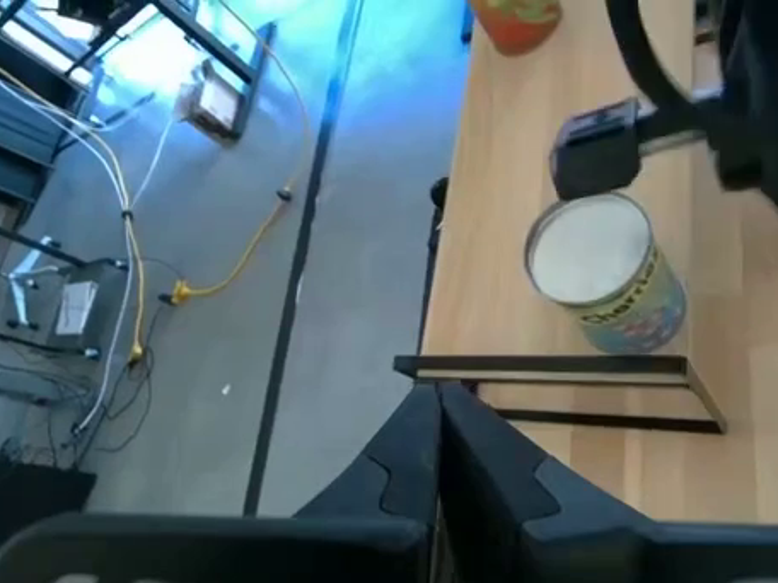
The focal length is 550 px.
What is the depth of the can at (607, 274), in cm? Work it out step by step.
Physical size ≈ 5.6 cm
Endpoints: (557, 300), (658, 248)
Size in the image = √((658 − 557)² + (300 − 248)²) = 114 px
Depth = focal length × physical size / size in the image = 550 × 5.6 / 114 = 27.0 cm
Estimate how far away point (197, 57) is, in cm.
304.3
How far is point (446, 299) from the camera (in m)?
0.46
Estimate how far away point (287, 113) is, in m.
2.66
